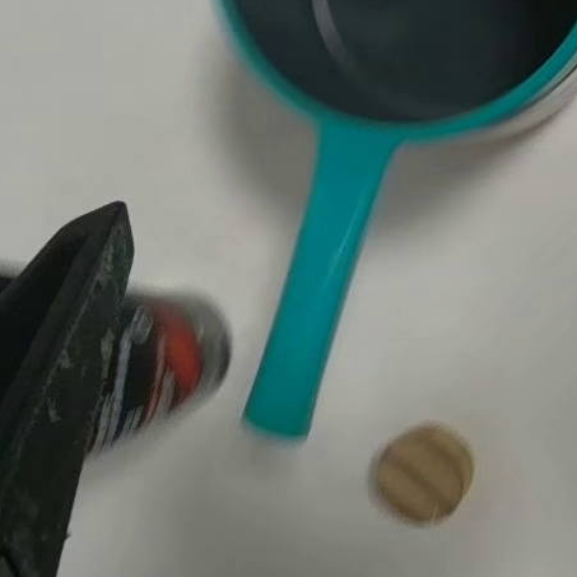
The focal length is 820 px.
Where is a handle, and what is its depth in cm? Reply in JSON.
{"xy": [356, 148], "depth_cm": 22.5}
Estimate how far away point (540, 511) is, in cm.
30.2
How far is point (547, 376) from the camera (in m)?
0.30
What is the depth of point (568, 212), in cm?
29.8
